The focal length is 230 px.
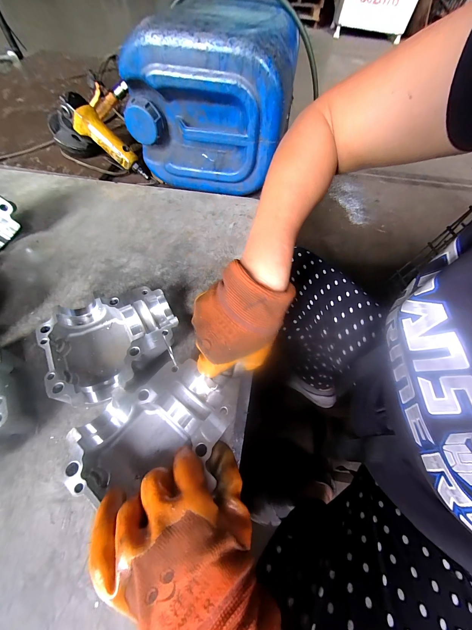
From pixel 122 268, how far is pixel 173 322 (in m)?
0.171

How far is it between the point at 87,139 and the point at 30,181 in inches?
6.13

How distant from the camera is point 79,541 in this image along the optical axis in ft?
0.690

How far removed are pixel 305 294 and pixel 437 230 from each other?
1.040m

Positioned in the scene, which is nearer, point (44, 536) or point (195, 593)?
point (195, 593)

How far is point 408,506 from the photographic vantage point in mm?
288

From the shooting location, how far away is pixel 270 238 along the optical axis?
215 millimetres

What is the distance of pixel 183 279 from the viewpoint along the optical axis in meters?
0.372

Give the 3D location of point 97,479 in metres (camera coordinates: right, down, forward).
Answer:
(-0.128, 0.152, 0.212)

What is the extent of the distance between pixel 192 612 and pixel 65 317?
0.302 meters

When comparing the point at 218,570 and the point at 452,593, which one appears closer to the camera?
the point at 218,570

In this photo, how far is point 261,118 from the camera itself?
382 millimetres

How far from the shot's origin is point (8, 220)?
1.209 ft

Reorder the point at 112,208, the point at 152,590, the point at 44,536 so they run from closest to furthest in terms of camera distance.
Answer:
the point at 152,590, the point at 44,536, the point at 112,208

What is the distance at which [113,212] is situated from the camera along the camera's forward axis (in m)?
0.452

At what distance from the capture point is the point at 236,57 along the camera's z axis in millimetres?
332

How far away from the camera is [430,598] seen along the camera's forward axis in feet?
0.833

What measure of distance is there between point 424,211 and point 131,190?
1294mm

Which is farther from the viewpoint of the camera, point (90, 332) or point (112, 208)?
point (112, 208)

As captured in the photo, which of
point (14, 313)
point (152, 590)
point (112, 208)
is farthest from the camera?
point (112, 208)

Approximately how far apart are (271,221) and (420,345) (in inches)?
6.49

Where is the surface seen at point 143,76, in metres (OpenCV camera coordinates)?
(-0.149, -0.381, 0.367)

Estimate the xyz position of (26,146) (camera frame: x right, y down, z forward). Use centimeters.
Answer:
(-50.8, -40.7, 55.6)
